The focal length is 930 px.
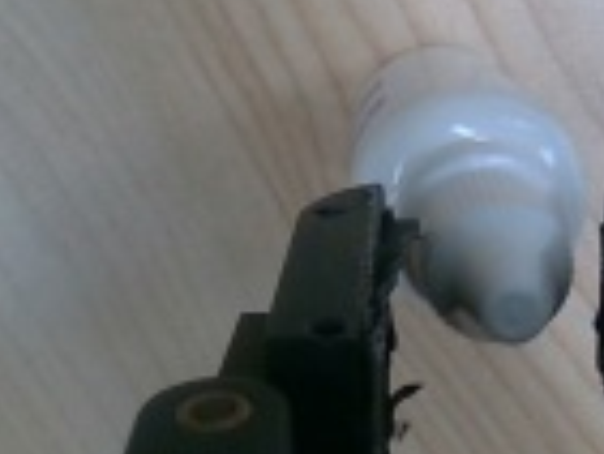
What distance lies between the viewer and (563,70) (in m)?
0.159

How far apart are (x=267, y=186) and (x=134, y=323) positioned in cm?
3.6

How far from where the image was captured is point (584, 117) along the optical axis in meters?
0.161

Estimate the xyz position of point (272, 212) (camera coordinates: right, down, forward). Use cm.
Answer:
(-0.5, -0.3, 17.0)

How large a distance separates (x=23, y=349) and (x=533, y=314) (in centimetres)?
11.6

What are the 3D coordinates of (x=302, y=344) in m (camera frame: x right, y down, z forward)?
(0.000, 0.009, 0.076)

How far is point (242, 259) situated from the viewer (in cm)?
17.3

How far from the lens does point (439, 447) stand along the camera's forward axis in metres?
0.182

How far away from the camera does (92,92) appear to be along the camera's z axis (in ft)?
0.541

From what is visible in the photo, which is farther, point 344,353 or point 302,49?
point 302,49

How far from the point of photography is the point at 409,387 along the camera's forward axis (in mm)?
177

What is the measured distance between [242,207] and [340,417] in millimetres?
96

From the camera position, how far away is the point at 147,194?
0.558ft

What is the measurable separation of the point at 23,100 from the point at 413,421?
92mm

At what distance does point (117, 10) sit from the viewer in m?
0.161

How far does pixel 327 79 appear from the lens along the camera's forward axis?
16.2 cm

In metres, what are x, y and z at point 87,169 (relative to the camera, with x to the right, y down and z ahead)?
(-0.037, -0.010, 0.169)

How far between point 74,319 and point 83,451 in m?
0.028

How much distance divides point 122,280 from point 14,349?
0.024 metres
